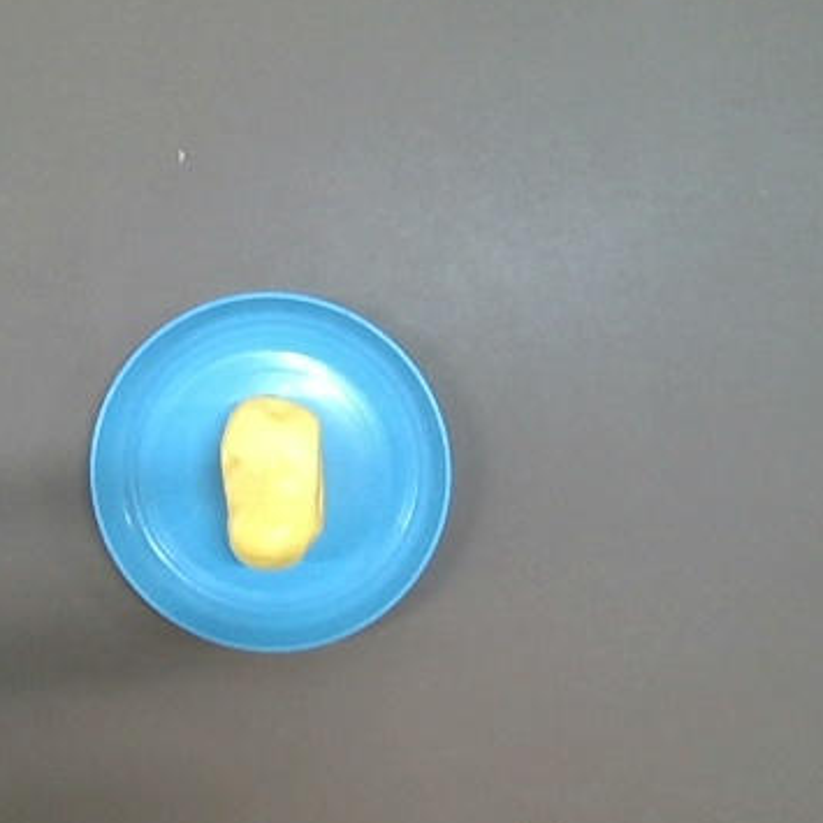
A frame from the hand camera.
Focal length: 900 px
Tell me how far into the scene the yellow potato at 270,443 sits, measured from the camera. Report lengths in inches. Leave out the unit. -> 18.1
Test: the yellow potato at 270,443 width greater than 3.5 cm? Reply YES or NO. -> YES
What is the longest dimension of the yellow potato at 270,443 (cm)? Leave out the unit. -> 9.0
